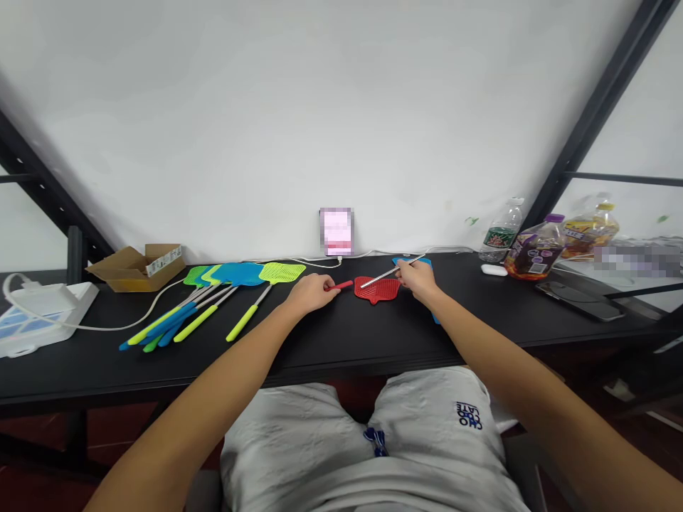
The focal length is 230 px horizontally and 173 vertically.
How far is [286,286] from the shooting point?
21.19 inches

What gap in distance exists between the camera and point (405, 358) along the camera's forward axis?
38.1 centimetres

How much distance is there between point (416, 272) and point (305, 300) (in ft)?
0.71

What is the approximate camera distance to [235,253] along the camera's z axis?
66.0cm

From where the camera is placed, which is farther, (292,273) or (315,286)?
(292,273)

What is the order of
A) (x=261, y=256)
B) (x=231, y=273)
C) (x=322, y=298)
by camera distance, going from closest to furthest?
(x=322, y=298) < (x=231, y=273) < (x=261, y=256)

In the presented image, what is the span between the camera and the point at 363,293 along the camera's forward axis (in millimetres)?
483

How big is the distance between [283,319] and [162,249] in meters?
0.48

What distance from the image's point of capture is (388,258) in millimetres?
703

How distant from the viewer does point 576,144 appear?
0.50 m

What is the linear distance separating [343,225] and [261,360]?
42.5 cm

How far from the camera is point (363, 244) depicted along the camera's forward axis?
2.182ft

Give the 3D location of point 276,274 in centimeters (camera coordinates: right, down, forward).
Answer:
(-15.8, 6.1, 56.9)

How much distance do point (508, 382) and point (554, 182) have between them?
0.65 m

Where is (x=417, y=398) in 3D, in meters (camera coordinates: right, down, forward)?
(0.142, 0.352, 0.414)

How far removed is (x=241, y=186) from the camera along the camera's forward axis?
1.994 feet

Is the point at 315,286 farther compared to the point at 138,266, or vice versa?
the point at 138,266

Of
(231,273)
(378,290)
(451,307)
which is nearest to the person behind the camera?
(451,307)

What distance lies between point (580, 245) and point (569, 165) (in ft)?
0.93

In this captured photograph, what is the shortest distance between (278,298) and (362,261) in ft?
0.94

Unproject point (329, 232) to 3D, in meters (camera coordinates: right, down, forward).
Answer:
(-0.030, -0.080, 0.588)

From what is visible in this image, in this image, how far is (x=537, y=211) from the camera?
0.61 m

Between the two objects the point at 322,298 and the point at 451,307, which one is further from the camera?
the point at 322,298
